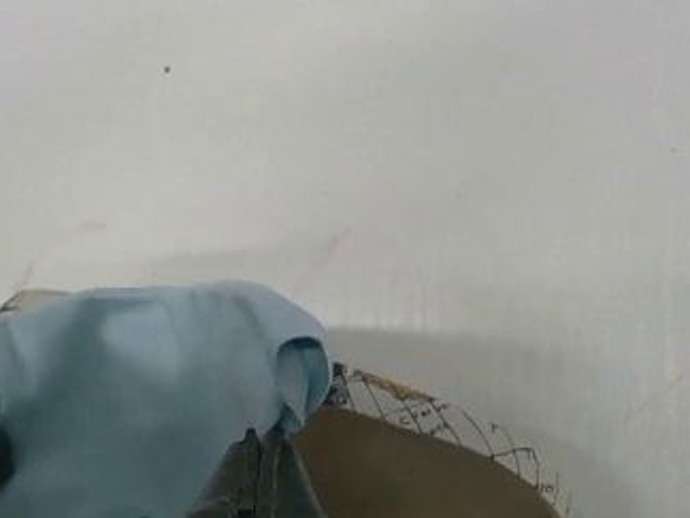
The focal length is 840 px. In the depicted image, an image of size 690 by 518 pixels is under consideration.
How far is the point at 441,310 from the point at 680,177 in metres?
0.063

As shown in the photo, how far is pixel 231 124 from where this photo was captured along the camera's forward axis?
25.5 cm

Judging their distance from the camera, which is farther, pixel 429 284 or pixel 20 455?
pixel 429 284

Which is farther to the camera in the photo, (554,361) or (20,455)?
(554,361)

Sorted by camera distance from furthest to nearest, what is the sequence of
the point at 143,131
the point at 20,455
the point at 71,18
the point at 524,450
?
the point at 71,18, the point at 143,131, the point at 524,450, the point at 20,455

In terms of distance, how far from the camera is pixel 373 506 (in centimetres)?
17.2

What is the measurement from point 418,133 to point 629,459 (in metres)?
0.099

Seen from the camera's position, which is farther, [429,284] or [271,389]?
[429,284]

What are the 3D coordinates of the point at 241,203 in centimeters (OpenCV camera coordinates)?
(-3.0, -1.6, 24.8)

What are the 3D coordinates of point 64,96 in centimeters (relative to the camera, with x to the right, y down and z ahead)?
(-9.5, -5.5, 28.7)

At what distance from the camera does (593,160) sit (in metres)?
0.208

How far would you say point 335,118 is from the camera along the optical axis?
9.48 inches

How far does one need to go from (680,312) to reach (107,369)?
0.127m

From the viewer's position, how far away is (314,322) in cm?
15.0

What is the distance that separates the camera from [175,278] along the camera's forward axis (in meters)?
0.252

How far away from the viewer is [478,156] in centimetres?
22.1

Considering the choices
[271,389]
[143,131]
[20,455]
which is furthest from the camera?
[143,131]

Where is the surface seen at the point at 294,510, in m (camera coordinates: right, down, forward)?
(-0.007, 0.033, 0.108)

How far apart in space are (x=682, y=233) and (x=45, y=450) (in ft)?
0.497

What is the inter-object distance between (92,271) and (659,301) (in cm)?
16.9

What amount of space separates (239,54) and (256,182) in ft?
0.137

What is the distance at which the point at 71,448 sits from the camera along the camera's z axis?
0.176 meters

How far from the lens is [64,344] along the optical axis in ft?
0.566
